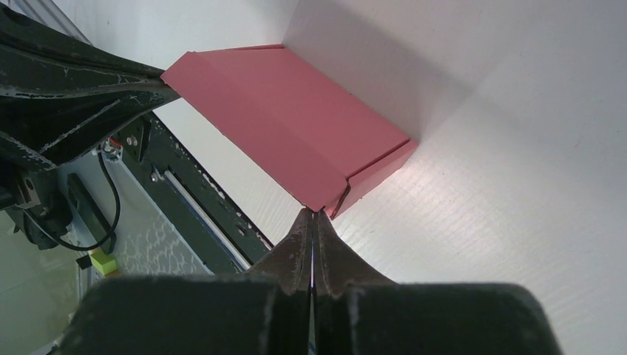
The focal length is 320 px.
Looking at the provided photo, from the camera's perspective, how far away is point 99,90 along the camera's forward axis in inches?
5.77

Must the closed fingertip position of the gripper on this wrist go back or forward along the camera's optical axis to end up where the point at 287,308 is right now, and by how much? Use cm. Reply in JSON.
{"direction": "back", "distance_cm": 10.7}

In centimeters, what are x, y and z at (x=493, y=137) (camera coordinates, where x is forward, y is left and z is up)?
(17.9, -10.0, 2.3)

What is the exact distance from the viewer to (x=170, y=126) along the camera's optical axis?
14.50 inches

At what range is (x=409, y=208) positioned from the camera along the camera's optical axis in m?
0.223

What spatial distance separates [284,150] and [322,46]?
0.108 metres

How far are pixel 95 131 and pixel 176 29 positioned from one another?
178 millimetres

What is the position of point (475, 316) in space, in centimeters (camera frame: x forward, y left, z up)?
(3.1, -1.6, -1.3)

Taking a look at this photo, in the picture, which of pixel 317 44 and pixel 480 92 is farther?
pixel 317 44

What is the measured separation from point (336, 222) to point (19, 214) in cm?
78.0

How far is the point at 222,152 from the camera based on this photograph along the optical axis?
327mm

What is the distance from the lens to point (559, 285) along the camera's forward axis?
183 millimetres

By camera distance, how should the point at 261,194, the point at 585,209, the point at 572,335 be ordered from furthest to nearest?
the point at 261,194 > the point at 572,335 > the point at 585,209

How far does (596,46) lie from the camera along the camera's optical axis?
14.4 centimetres

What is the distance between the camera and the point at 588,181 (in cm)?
16.1

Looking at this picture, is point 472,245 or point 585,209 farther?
point 472,245

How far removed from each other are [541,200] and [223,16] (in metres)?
0.269

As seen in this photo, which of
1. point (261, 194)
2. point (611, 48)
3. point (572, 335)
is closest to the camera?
point (611, 48)

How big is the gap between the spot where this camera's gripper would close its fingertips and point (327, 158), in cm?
2.7

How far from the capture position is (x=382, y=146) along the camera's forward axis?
0.604 feet

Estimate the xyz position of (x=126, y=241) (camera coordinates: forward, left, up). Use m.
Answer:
(0.548, 0.328, -0.110)

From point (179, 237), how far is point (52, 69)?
330 millimetres

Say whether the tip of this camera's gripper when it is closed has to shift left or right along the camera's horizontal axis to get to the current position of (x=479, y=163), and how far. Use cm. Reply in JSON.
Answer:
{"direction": "right", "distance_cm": 9.8}

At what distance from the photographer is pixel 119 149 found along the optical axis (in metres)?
0.450

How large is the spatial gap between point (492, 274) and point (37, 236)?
2.847ft

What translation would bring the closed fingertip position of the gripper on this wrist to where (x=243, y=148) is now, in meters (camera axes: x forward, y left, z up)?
(0.004, 0.033, 0.031)
